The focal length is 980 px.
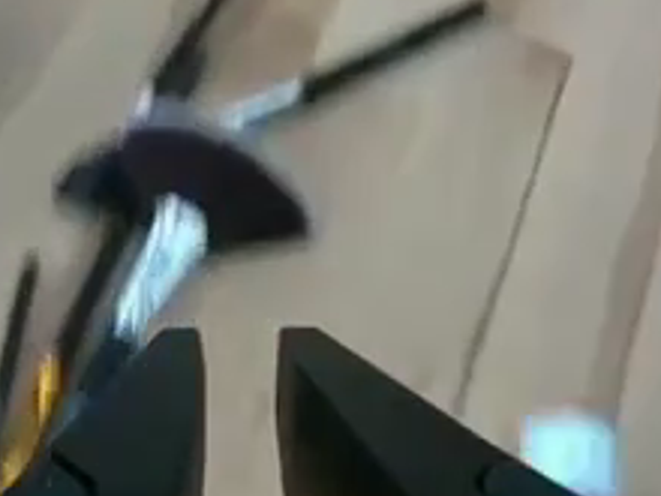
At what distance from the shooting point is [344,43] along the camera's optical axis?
0.36 metres

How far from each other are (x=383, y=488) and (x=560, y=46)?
32.5 cm

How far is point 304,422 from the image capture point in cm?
9.3

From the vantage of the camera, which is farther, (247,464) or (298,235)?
(298,235)

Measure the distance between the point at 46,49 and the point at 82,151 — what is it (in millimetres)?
46

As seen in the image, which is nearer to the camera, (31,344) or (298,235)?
(31,344)

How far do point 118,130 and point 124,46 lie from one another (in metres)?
0.04

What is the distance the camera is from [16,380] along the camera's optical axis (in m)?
0.29

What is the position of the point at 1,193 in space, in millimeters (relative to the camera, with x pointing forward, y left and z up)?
(316, 111, 18)

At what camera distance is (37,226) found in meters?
0.31

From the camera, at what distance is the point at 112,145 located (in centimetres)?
32.4

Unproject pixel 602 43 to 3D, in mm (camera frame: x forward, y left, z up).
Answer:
(378, -98, 76)

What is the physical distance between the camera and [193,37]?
1.155 ft

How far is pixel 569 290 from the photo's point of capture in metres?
0.33

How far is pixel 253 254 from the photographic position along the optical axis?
32.1cm

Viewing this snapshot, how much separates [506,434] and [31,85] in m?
0.20

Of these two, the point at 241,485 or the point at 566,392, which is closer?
the point at 241,485

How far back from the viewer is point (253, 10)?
0.36 meters

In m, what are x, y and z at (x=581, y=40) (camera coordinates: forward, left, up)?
(0.378, -0.091, 0.077)

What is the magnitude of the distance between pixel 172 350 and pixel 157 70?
26.2 cm

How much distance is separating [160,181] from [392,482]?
0.25 metres
